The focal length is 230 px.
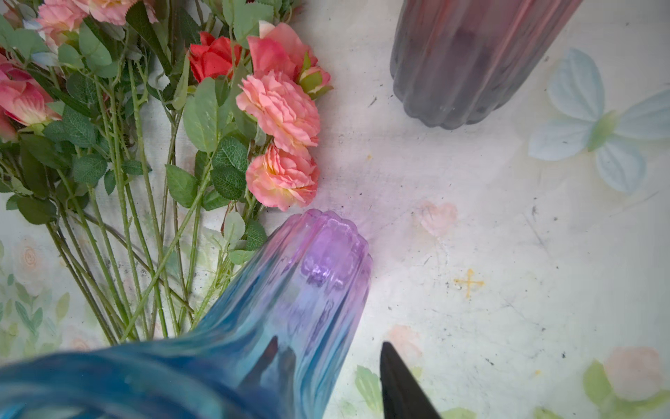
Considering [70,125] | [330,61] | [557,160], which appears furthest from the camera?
[70,125]

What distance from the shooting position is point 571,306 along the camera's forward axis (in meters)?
0.207

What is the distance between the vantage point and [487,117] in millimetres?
214

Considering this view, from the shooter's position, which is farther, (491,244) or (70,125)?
(70,125)

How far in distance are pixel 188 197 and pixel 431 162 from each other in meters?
0.276

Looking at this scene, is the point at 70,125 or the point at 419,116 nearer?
the point at 419,116

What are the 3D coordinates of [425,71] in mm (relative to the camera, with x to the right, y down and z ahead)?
(67, -95, 161)

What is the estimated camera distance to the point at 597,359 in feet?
0.670

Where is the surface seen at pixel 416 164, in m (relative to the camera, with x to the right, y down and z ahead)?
(0.087, -0.050, 0.232)

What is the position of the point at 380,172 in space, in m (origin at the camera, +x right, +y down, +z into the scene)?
(0.053, -0.044, 0.242)

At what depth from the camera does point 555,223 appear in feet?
0.676

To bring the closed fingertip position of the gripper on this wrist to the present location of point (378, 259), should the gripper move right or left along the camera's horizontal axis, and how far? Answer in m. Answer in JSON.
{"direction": "right", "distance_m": 0.052}

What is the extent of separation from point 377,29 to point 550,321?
30.5 cm

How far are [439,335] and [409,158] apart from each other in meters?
0.169

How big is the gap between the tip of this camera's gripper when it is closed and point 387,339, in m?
0.181

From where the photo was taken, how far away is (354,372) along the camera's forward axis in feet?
0.862

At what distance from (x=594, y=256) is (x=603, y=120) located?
106 millimetres

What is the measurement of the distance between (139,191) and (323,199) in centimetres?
27.0

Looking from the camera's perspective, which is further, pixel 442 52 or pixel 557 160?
pixel 557 160

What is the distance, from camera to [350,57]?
24.3 centimetres

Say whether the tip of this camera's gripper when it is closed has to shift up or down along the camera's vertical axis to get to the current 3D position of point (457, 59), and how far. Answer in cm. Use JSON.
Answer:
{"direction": "up", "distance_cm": 13.9}

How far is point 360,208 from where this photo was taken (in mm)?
249

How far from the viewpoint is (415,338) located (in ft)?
0.797

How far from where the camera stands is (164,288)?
327mm

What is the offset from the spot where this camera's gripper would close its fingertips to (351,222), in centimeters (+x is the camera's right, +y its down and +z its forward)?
(2.3, -4.7, 15.3)

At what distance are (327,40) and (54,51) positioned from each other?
33.2cm

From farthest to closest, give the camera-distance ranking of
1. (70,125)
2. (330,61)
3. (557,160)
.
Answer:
(70,125), (330,61), (557,160)
